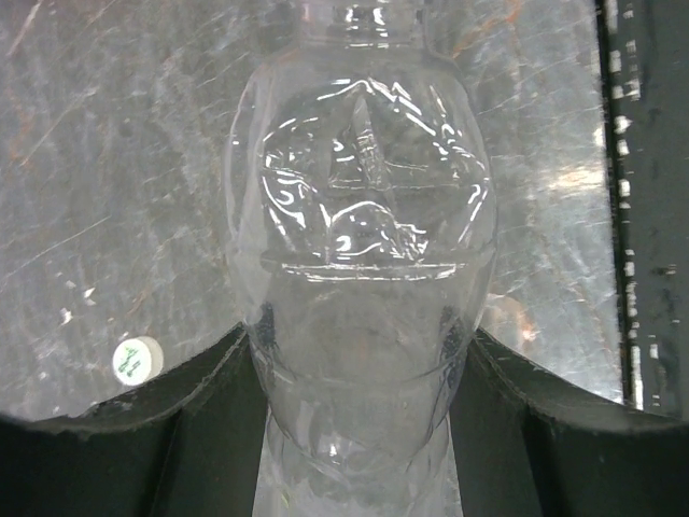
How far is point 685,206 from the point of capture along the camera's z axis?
0.721ft

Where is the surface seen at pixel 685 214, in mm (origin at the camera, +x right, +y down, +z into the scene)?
(168, -21, 220)

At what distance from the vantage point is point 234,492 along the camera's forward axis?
3.89 inches

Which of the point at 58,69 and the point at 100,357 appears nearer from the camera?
the point at 100,357

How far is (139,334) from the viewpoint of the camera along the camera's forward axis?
0.31 m

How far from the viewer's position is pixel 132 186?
1.059 feet

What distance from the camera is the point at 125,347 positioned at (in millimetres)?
304

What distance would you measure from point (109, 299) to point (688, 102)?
1.186ft

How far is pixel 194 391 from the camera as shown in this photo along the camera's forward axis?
3.34 inches

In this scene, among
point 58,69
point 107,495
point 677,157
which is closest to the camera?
point 107,495

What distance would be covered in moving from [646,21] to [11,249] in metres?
0.43

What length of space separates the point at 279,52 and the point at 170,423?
0.900 feet

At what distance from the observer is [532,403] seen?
75mm

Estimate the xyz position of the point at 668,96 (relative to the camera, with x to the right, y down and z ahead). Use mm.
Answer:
(163, -82, 225)

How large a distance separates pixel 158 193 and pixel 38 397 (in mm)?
171

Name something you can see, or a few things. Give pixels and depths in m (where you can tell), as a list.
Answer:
- clear unlabelled bottle [363, 215]
- loose white cap [137, 361]: 0.300 m

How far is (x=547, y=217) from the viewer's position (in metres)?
0.24

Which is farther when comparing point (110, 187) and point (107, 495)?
point (110, 187)
